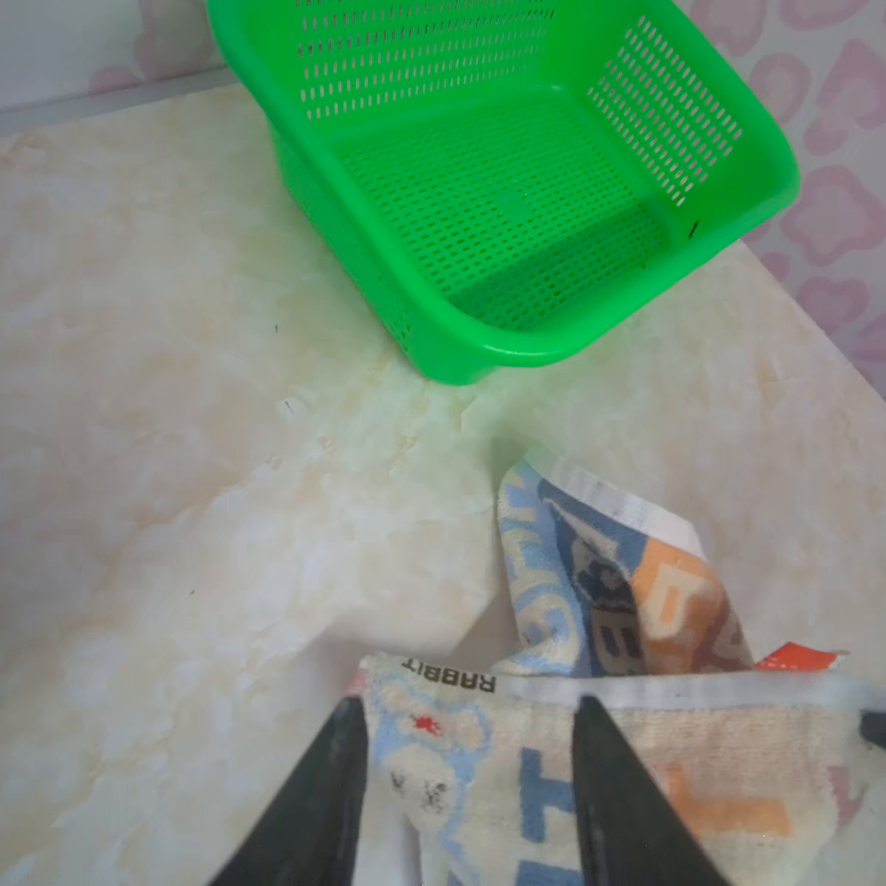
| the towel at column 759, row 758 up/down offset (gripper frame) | 11.0cm down |
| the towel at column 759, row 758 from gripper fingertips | 17.3cm |
